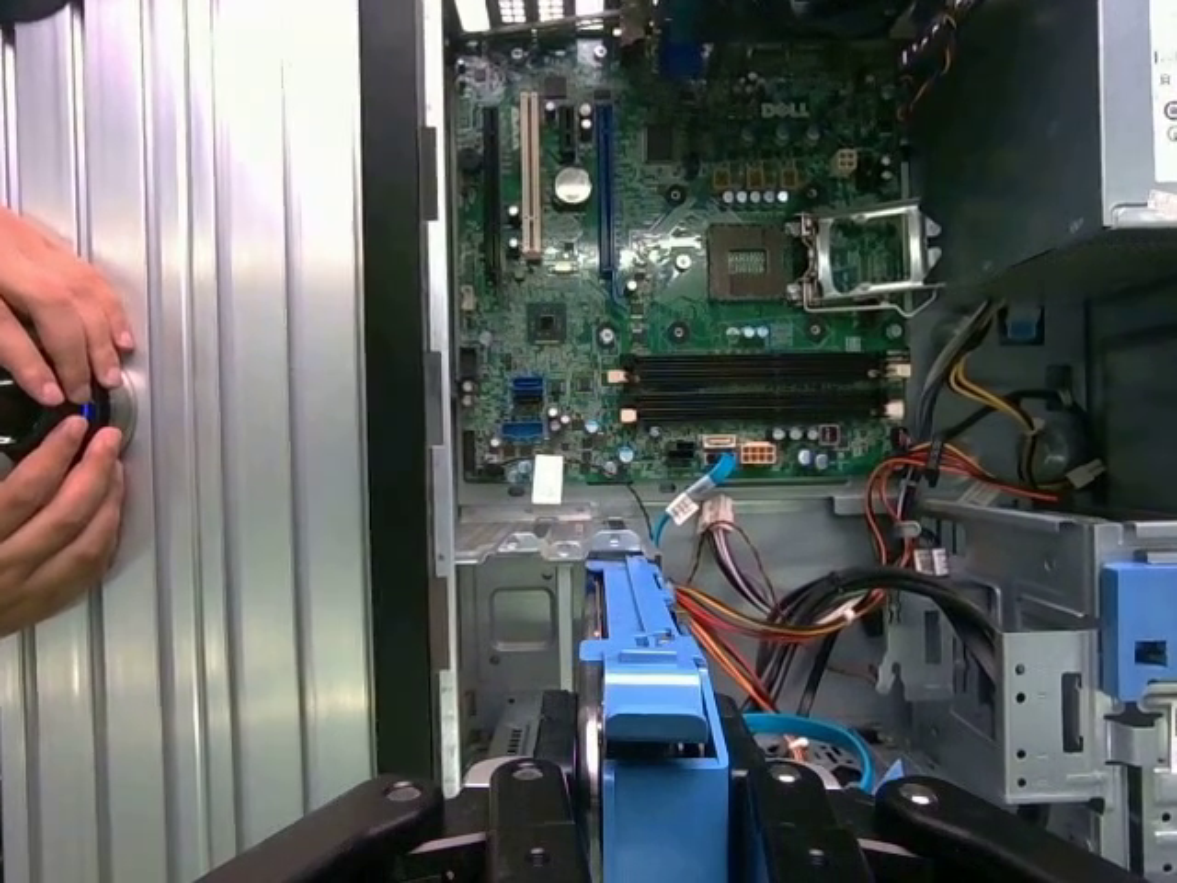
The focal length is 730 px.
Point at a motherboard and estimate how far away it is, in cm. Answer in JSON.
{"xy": [639, 335], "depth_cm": 39.8}
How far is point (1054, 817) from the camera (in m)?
0.274
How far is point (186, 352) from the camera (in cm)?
41.5
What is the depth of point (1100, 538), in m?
0.254
